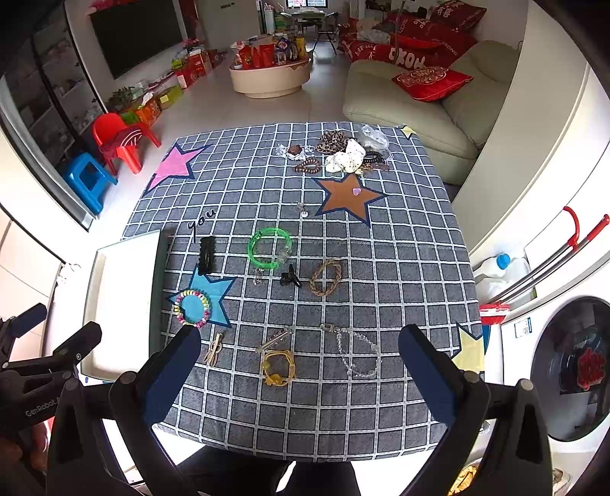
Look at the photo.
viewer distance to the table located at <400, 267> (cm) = 37.7
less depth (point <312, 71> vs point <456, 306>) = point <456, 306>
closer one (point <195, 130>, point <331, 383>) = point <331, 383>
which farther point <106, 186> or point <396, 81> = point <106, 186>
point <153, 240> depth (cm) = 42.2
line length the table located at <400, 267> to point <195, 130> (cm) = 203.6
